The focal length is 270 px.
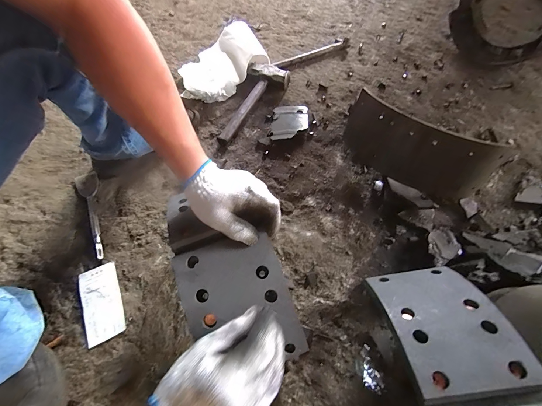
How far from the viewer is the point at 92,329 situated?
464 millimetres

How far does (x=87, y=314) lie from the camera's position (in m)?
0.476

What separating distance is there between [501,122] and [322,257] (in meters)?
0.634

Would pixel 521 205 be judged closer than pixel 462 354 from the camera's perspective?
No

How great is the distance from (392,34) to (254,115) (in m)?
0.654

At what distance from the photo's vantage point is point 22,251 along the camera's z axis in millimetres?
551

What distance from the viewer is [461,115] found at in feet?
2.391

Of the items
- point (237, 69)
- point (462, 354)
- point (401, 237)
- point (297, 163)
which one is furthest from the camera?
point (237, 69)

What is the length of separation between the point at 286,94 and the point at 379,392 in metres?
0.732

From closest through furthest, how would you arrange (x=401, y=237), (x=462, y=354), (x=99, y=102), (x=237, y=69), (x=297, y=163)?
(x=462, y=354)
(x=99, y=102)
(x=401, y=237)
(x=297, y=163)
(x=237, y=69)

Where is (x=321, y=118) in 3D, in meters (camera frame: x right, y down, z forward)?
(0.138, -0.229, 0.721)

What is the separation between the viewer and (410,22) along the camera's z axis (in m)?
1.002

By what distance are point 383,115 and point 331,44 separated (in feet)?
1.663

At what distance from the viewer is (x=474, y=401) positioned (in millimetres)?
278

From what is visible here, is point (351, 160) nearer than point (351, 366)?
No

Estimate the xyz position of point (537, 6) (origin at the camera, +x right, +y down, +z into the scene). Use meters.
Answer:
(1.045, -0.773, 1.047)

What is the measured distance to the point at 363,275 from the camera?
0.514 meters

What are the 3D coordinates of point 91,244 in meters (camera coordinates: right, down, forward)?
(-0.373, 0.087, 0.555)

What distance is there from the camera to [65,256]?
541mm

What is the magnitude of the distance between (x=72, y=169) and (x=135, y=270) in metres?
0.344

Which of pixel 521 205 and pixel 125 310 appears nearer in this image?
pixel 125 310

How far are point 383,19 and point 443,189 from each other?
80.3cm

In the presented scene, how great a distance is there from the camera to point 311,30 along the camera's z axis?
97.8 centimetres
